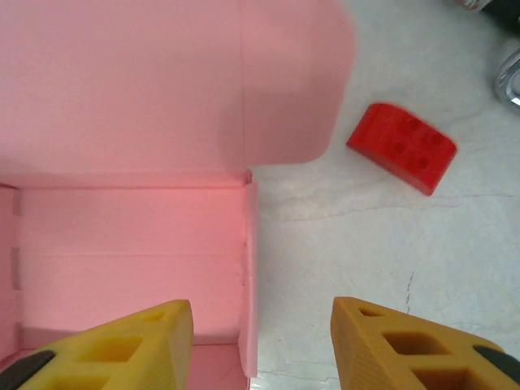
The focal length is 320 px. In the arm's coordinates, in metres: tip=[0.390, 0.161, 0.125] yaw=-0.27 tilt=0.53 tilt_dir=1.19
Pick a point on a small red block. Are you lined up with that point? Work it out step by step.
Small red block: pixel (402, 148)
Where the gripper would land: (250, 265)
Offset right in the picture ≈ 0.090 m
Offset up in the picture ≈ 0.068 m
Picture right, in the arm's axes = (cos(yaw), sin(yaw)) = (cos(-0.27), sin(-0.27)) = (0.964, -0.267)
Picture up, in the arm's axes = (-sin(yaw), cos(yaw)) = (0.267, 0.964)
Move = offset right · picture right + offset up · picture up = 0.090 · (0.964, -0.267) + 0.068 · (0.267, 0.964) = (0.105, 0.042) m
Goal = tip + move = (0.390, 0.161) + (0.105, 0.042) = (0.495, 0.203) m
Distance to move = √(0.105² + 0.042²) = 0.113 m
Lined up (within 0.02 m)? 0.113 ≥ 0.02, so no
